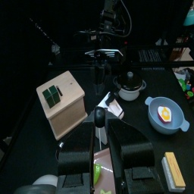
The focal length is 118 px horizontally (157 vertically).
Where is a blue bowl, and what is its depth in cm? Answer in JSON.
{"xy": [155, 113], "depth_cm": 47.0}
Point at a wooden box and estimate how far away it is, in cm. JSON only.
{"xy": [62, 102], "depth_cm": 41.6}
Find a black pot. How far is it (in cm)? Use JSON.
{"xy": [130, 88], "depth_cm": 50.0}
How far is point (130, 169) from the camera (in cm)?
7.2
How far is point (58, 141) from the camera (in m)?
0.451
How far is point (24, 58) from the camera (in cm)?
54.7
